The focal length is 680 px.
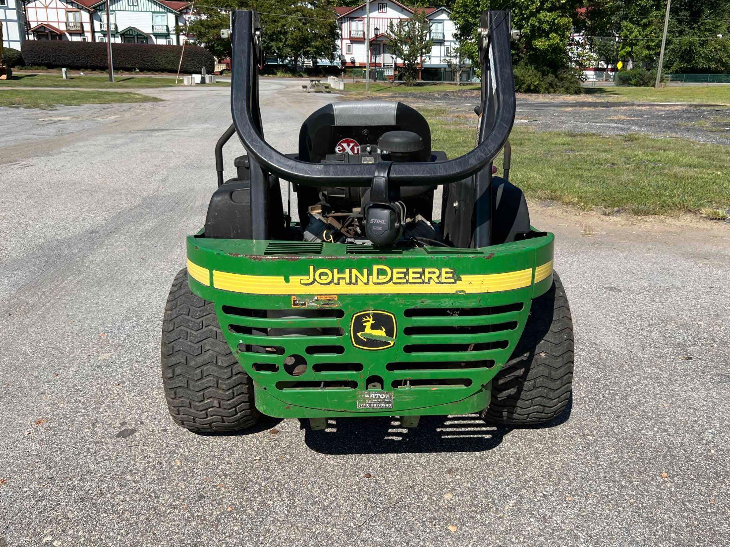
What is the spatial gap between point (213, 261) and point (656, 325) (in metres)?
3.44

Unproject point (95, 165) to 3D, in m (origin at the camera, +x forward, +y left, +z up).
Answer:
(11.43, 4.51, 1.80)

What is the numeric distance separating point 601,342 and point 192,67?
5675cm

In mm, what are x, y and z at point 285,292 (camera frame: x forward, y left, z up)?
(2496, 293, -68)

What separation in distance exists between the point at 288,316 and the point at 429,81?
5955 cm

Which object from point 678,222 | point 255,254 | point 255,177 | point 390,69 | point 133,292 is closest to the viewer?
point 255,254

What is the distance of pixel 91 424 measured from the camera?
3371 millimetres

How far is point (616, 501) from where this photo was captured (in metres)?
2.80

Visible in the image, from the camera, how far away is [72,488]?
2843 mm

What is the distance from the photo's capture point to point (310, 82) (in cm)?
4995

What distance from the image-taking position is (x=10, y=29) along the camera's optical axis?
199 feet

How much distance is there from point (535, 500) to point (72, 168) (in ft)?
33.9

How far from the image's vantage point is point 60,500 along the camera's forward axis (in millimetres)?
2760

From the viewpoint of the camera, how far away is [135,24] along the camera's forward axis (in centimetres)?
6954

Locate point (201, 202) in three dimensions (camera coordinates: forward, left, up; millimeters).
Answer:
(8715, 2095, 914)

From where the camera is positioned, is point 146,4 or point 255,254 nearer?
point 255,254

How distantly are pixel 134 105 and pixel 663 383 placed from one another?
25099mm

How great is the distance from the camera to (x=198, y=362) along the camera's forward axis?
2902 mm

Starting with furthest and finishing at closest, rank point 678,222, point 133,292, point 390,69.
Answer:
1. point 390,69
2. point 678,222
3. point 133,292

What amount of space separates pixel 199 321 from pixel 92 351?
65.5 inches

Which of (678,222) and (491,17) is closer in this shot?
(491,17)

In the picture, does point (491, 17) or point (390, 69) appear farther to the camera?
point (390, 69)

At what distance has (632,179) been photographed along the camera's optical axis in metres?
9.90
